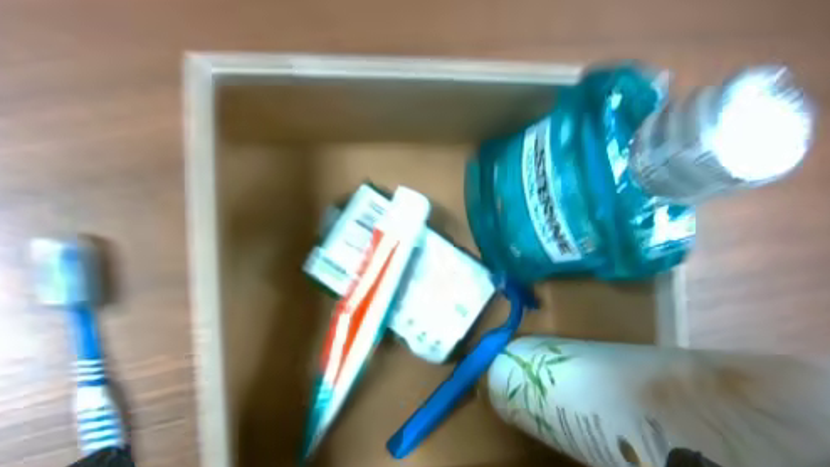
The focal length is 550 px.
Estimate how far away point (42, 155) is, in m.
0.265
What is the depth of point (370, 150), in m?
0.300
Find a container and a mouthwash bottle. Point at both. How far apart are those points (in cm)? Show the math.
Container: at (308, 123), depth ≈ 25.1 cm
Mouthwash bottle: at (588, 185), depth ≈ 19.2 cm
Difference across the image ≈ 11.6 cm
Depth difference = 25.1 - 19.2 = 5.9 cm
Straight-line distance = √(difference across the image² + depth difference²) = √(11.6² + 5.9²) = 13.0 cm
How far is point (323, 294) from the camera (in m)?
0.293
